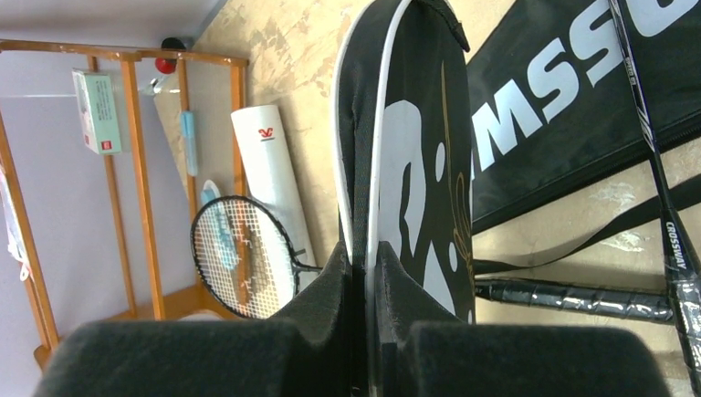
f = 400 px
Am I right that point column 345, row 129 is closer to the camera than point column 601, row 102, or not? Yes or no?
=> yes
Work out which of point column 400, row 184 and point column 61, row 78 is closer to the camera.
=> point column 400, row 184
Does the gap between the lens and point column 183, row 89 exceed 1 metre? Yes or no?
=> no
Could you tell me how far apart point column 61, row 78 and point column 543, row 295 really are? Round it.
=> ~0.85 metres
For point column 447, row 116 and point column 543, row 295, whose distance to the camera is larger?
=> point column 543, row 295
